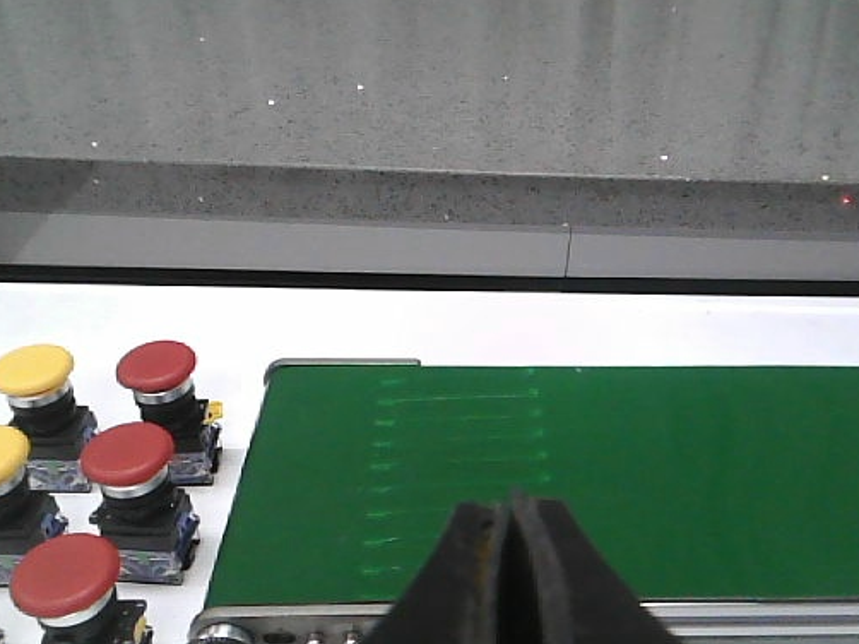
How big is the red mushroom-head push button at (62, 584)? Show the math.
Physical size ≈ 3.6 cm
Opposite edges: (43, 622), (88, 533)
Size in pixels = sqrt((88 - 43)^2 + (622 - 533)^2) = 100 px
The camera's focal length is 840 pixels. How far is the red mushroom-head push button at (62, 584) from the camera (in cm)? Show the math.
Depth = focal length * physical size / size in pixels = 840 * 3.6 / 100 = 30.2 cm
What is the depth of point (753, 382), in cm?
43.8
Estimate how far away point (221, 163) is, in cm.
55.9
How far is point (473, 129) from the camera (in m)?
0.621
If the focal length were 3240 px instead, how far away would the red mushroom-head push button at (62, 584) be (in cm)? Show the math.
Depth = focal length * physical size / size in pixels = 3240 * 3.6 / 100 = 116.6 cm
